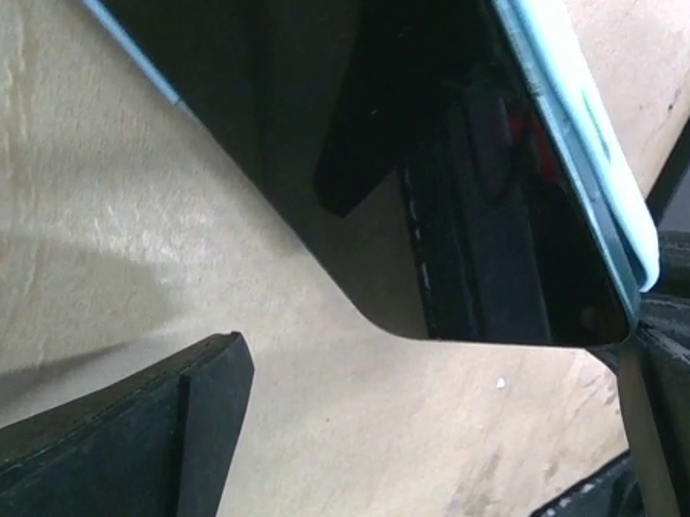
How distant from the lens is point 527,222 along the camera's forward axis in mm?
115

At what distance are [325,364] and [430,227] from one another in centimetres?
8.3

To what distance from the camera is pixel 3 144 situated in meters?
0.129

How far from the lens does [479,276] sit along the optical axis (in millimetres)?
133

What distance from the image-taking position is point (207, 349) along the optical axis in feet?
0.447

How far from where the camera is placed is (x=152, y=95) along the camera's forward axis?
14.2cm

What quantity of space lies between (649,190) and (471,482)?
16.9cm

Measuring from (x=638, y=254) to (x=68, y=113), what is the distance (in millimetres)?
113

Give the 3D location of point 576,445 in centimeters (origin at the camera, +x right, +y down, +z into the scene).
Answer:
(13.4, 10.9, 36.8)

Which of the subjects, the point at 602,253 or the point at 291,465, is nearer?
the point at 602,253

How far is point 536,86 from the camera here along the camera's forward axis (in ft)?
0.319

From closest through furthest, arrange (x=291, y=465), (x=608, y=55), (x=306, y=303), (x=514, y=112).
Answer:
(x=514, y=112)
(x=306, y=303)
(x=291, y=465)
(x=608, y=55)

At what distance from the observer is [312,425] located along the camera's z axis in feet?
0.693

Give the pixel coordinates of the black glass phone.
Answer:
(270, 45)

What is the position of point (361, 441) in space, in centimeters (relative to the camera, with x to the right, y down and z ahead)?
(0.7, 6.2, 23.0)

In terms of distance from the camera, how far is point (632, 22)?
0.249 meters

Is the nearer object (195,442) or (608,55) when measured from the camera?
(195,442)

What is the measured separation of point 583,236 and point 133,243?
0.095 m
